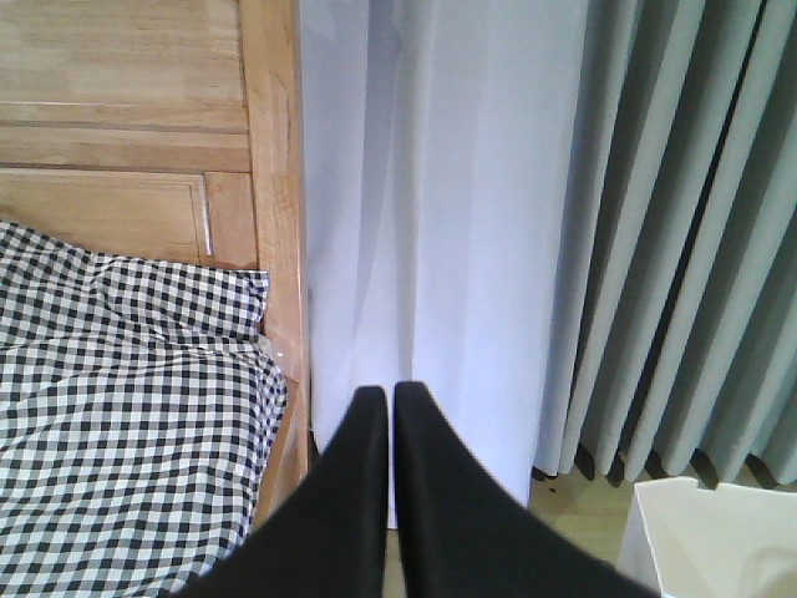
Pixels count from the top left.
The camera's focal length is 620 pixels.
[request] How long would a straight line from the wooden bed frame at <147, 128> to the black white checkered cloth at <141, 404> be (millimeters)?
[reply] My estimate is 355mm.
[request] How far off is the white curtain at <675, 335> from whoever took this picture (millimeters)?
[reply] Estimated at 1227mm.
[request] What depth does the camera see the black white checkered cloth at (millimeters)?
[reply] Approximately 704mm.
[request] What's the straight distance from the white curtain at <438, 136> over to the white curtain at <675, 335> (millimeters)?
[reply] approx 682mm
